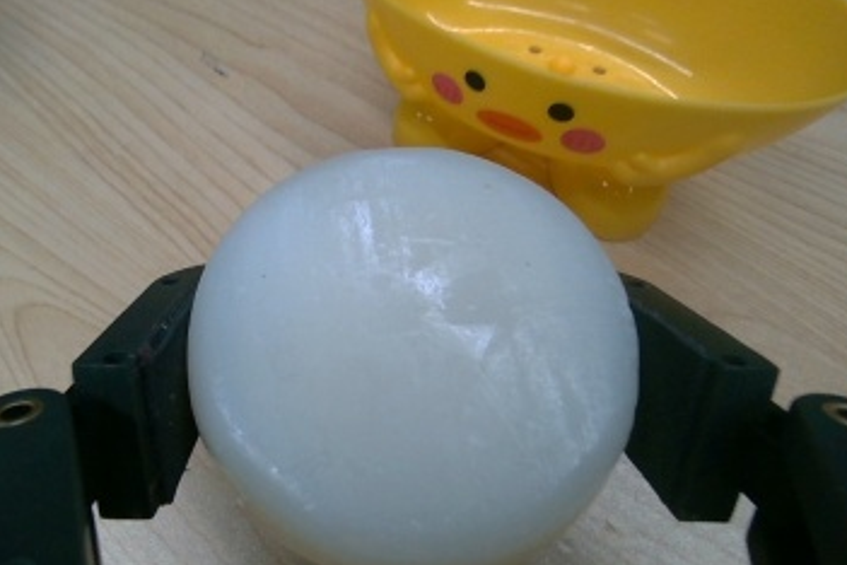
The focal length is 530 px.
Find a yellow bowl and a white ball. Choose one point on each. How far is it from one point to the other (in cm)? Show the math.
Yellow bowl: pixel (623, 90), depth ≈ 10.8 cm
White ball: pixel (409, 353), depth ≈ 6.8 cm
Difference across the image ≈ 6.9 cm
Depth difference = 10.8 - 6.8 = 4.0 cm
Total distance = √(difference across the image² + depth difference²) = √(6.9² + 4.0²) = 8.0 cm
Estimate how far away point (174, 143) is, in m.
0.186
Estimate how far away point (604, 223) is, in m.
0.152
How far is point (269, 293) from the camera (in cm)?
7.3
